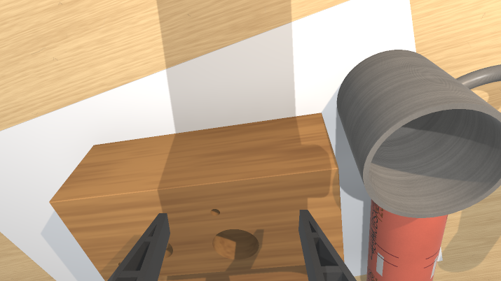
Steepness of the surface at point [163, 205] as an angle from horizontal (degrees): 0
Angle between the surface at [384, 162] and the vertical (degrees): 1
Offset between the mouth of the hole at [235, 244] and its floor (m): 0.019
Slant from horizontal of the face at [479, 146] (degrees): 89
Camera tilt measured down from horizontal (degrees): 55
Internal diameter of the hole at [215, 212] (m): 0.006
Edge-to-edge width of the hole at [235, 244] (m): 0.033
